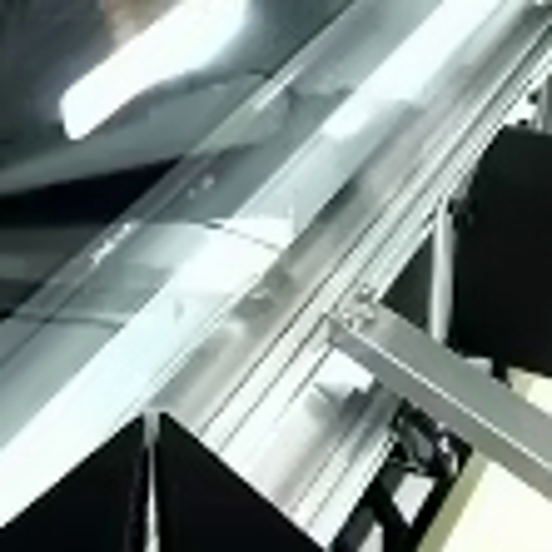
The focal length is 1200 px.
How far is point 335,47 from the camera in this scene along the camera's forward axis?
1.785 feet

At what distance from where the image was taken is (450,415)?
52.3 cm

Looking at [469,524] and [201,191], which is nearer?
[201,191]

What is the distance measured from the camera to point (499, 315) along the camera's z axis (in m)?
0.70

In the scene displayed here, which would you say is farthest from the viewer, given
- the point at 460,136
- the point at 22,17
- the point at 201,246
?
the point at 460,136

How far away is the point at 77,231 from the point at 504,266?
13.38 inches

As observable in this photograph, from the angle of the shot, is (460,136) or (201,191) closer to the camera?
(201,191)

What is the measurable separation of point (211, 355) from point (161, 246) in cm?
6.3

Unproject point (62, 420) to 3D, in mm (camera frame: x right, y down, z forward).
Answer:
(-72, 49, 401)

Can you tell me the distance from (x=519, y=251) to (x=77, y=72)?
0.36 meters

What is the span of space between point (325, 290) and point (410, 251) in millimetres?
73

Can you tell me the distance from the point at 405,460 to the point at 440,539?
0.261ft

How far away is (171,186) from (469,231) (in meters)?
0.28

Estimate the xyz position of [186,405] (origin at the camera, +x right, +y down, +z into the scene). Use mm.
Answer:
(-36, 52, 483)

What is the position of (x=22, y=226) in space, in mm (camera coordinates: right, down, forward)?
(-81, -16, 375)

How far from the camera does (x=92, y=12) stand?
0.37 m

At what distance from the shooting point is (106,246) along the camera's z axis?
1.391ft

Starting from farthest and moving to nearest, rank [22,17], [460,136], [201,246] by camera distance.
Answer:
1. [460,136]
2. [201,246]
3. [22,17]

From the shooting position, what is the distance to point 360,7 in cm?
55.8

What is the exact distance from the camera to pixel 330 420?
650 mm

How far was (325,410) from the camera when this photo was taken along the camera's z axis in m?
0.63

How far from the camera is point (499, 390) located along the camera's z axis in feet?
1.75

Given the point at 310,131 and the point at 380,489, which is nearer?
the point at 310,131
